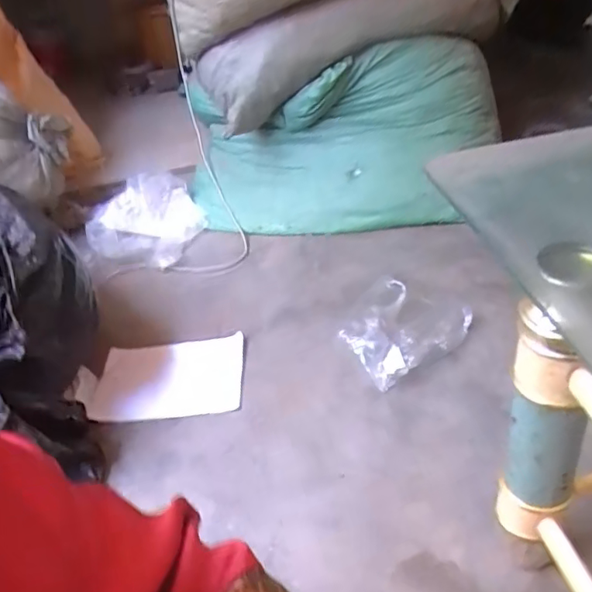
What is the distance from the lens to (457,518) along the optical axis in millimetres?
752

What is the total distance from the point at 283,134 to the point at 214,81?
23.5 centimetres

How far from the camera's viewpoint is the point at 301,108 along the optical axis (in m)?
1.374

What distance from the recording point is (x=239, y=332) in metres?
1.114

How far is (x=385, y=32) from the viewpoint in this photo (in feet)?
4.144

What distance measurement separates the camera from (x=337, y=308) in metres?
1.152

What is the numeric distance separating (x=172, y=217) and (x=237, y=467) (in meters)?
0.854

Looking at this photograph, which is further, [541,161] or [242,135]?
[242,135]

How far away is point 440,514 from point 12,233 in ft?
2.656

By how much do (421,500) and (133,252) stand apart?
3.443 ft

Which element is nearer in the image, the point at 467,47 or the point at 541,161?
the point at 541,161

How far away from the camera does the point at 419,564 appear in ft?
2.352

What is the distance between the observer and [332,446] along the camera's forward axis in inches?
34.20

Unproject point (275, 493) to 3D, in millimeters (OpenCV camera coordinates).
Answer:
(-31, 299, 815)

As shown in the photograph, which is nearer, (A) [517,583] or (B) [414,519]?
(A) [517,583]

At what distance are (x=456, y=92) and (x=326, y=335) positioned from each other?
2.334 feet

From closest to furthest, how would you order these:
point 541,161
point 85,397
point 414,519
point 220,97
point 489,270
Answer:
point 541,161 → point 414,519 → point 85,397 → point 489,270 → point 220,97

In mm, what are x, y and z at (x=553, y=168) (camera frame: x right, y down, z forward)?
(280, -138, 582)

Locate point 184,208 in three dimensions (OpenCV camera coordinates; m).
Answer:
(-0.315, -0.247, 1.519)

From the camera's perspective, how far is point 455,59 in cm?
134.8

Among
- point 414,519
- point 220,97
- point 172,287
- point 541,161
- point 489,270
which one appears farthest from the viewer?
point 220,97

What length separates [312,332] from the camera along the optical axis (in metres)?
1.100

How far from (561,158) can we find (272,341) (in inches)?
26.35
